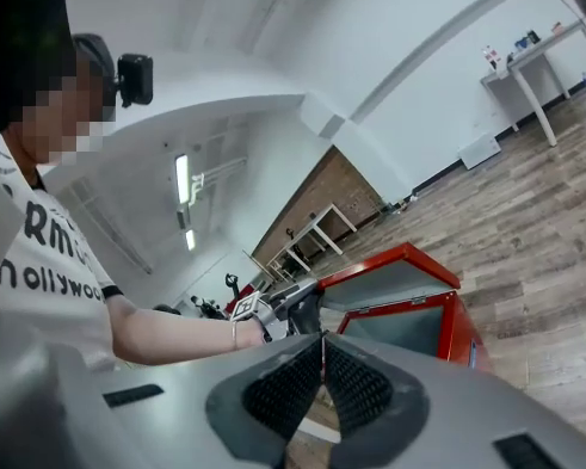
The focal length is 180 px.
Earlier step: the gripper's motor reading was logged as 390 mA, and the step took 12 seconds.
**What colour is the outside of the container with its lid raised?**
It is red.

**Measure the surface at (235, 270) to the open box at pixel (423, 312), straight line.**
~6.44 meters

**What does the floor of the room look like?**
The floor has a wood-plank look in greyish-brown tones.

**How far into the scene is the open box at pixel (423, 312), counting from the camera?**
~0.27 meters

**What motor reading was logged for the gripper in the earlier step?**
The logged motor reading was 390 mA.

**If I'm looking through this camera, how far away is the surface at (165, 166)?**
~2.99 meters

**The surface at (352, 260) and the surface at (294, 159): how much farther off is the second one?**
~0.88 meters

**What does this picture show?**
A tilted, wide-angle view past a gripper's dark jaws shows a person in a printed white T-shirt beside an open container in a large white-walled room.

